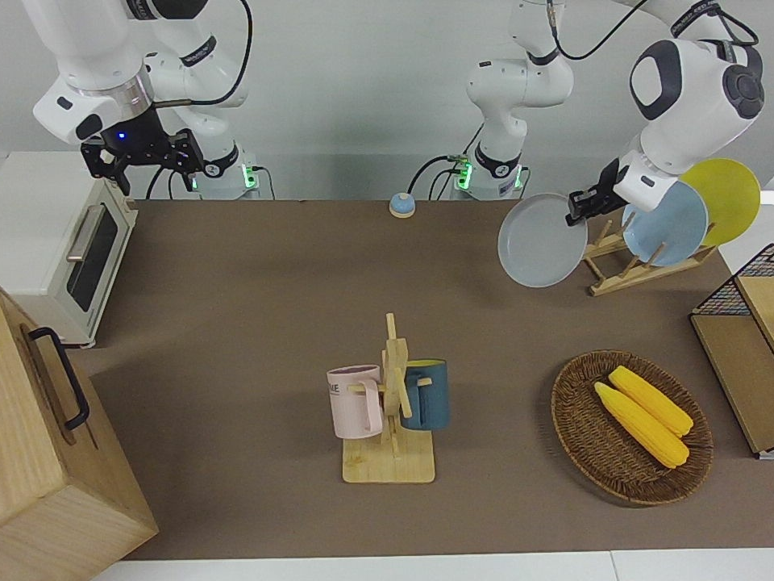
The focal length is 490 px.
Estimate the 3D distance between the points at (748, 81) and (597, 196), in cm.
25.0
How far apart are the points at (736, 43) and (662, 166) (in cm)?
20.5
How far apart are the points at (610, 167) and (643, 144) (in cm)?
7.8
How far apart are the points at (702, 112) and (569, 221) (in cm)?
30.9
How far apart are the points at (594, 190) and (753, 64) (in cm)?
25.8
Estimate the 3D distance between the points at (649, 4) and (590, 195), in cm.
30.7
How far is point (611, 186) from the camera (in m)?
0.797
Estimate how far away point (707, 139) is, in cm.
65.2
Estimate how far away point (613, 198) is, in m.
0.809
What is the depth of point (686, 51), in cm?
66.5
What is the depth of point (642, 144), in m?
0.722
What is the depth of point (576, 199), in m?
0.842
